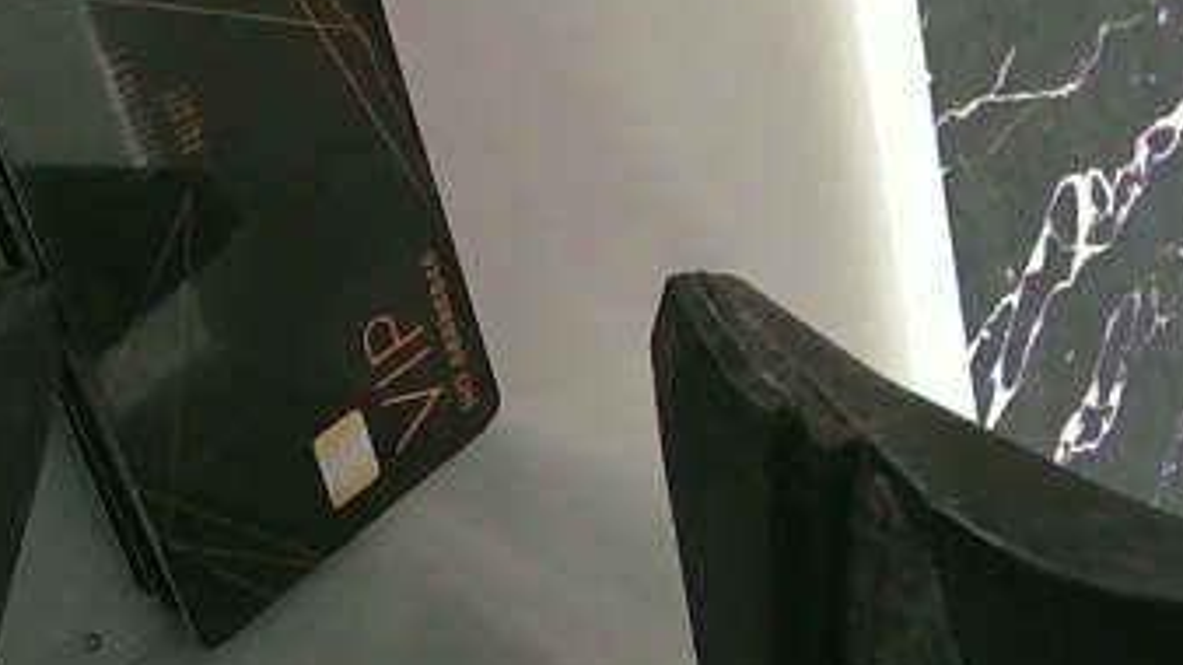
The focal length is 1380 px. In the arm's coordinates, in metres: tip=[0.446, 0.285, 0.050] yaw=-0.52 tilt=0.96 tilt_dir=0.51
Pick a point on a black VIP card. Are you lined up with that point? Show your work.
Black VIP card: at (236, 232)
Where the gripper would land if lowered straight down: (247, 262)
Error right in the image ~ -0.001 m
Error up in the image ~ 0.004 m
Image right, in the arm's axes = (cos(yaw), sin(yaw)) = (cos(-0.52), sin(-0.52)) = (0.868, -0.497)
Image up, in the arm's axes = (-sin(yaw), cos(yaw)) = (0.497, 0.868)
Move = error right * image right + error up * image up = -0.001 * (0.868, -0.497) + 0.004 * (0.497, 0.868) = (0.001, 0.004) m
Goal = tip + move = (0.446, 0.285) + (0.001, 0.004) = (0.447, 0.289) m
Length of the move = sqrt(0.001**2 + 0.004**2) = 0.004 m
Lined up (within 0.02 m)? 0.004 < 0.02, so yes
